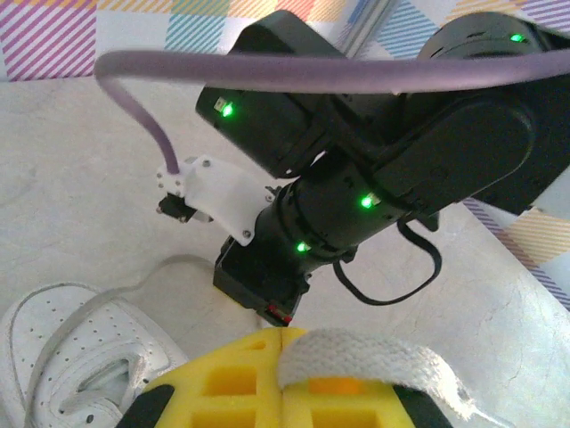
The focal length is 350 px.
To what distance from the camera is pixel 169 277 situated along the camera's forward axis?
31.2cm

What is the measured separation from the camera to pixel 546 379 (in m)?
0.447

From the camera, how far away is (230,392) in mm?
72

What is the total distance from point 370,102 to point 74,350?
0.207 meters

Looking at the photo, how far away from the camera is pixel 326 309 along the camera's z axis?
364 millimetres

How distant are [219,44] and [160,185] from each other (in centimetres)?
35.1

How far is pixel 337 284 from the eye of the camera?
390 millimetres

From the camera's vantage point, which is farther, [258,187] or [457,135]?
[258,187]

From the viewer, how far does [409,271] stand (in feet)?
1.492

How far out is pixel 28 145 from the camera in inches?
12.86

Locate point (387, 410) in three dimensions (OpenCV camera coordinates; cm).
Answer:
(1.7, 3.2, 5.6)

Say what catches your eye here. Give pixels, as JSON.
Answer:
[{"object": "lace", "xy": [364, 357]}]

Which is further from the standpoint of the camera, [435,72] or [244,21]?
[244,21]

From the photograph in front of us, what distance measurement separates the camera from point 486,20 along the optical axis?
0.149 meters

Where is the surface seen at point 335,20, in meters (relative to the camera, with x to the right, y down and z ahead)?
(0.104, -0.365, 0.649)

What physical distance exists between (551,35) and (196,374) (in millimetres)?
187

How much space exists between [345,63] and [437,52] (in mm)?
92
